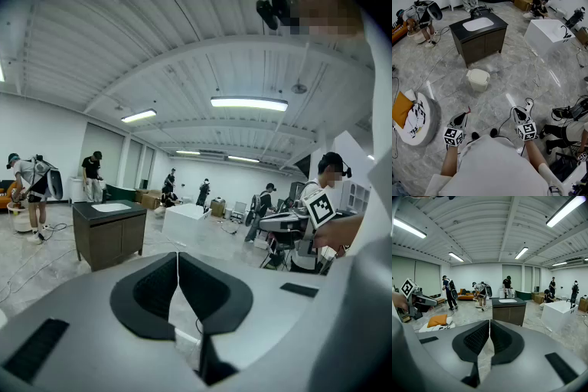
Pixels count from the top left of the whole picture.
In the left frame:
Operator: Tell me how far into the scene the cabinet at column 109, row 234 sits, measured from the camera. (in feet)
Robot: 3.0 ft
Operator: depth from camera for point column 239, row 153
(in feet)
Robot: 15.6 ft
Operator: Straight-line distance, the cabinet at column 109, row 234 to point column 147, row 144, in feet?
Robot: 16.3 ft
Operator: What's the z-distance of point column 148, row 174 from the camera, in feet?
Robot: 18.0 ft
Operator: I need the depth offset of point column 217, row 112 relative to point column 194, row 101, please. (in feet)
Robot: 1.0 ft
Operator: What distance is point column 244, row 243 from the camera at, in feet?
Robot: 9.3 ft
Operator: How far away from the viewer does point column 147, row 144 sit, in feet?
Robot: 15.7 ft
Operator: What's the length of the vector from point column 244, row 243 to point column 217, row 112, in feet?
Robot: 10.7 ft
